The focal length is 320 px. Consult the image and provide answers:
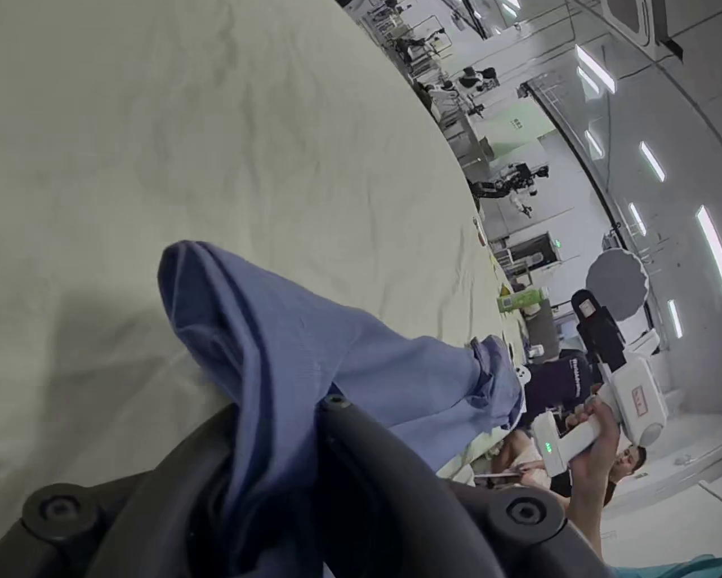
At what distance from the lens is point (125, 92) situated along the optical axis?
0.482 feet

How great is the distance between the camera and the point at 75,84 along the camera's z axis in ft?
0.371

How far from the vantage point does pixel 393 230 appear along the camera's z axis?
0.476 metres

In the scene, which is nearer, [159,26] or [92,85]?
[92,85]

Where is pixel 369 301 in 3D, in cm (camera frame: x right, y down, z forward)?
(0.9, 1.4, 35.7)

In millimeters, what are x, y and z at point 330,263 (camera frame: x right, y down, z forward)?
(-29, -24, 311)

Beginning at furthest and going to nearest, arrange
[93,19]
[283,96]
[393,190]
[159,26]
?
[393,190] → [283,96] → [159,26] → [93,19]

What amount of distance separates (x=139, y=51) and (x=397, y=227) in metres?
0.414

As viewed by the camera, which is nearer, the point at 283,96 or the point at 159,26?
the point at 159,26

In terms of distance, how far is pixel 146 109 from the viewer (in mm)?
162

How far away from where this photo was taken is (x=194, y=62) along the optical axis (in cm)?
20.6

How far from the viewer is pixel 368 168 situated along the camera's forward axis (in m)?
0.465

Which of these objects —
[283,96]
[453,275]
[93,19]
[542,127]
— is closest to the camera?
[93,19]

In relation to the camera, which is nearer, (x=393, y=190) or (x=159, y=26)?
(x=159, y=26)

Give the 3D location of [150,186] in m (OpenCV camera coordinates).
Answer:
(-0.130, -0.062, 0.161)

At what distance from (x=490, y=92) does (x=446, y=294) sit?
7.642m

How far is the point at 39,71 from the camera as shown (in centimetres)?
8.9

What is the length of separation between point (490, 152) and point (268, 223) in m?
5.604

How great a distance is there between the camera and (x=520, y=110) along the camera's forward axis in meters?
4.896

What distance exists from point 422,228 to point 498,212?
15.943 ft

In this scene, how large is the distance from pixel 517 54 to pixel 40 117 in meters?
8.037

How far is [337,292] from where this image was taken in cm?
31.0

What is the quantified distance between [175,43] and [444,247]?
620 millimetres
